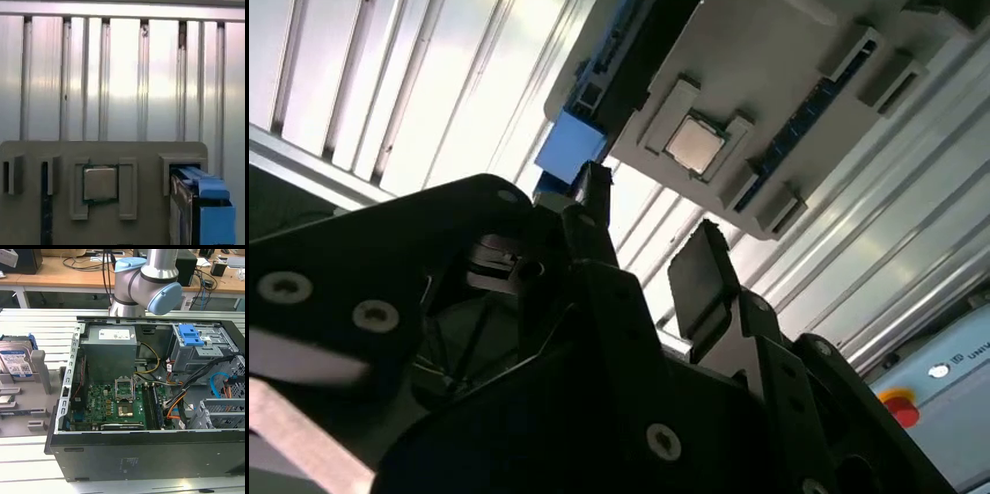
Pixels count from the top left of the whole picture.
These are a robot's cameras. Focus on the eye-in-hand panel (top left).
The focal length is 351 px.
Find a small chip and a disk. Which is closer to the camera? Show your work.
Small chip: at (99, 182), depth ≈ 33.8 cm
Disk: at (201, 204), depth ≈ 20.1 cm
Depths: 20.1 < 33.8
Answer: disk
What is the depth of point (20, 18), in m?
0.358
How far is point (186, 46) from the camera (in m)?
0.365
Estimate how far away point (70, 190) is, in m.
0.338
